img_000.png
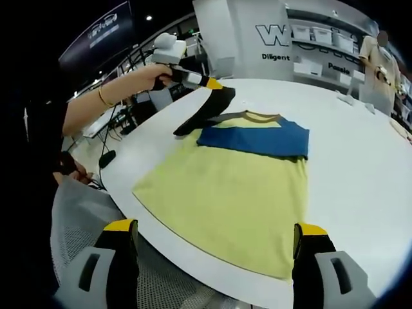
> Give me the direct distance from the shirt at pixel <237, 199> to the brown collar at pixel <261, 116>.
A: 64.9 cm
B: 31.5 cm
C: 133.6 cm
B
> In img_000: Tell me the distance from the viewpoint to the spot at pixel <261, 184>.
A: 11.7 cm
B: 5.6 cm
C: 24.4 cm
C
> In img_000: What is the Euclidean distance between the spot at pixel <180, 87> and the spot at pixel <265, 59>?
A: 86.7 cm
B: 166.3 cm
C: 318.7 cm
B
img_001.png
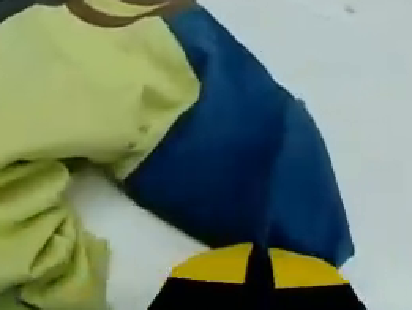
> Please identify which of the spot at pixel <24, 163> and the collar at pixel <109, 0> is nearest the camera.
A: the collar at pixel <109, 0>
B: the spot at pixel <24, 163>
B
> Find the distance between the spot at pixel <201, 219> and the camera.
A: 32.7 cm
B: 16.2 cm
B
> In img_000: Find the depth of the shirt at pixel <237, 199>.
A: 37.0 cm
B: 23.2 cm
B
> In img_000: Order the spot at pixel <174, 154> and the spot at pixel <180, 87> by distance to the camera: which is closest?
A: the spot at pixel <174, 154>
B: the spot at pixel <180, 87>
A
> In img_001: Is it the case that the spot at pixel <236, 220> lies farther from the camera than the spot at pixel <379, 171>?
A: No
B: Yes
A
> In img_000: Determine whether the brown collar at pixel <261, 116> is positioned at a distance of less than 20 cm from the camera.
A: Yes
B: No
B
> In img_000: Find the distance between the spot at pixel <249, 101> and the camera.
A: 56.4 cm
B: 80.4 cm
A
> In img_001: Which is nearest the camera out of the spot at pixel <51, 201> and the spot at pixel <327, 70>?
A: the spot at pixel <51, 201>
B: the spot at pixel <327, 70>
A
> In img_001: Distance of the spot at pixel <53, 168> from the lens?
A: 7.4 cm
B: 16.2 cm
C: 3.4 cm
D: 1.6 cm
B
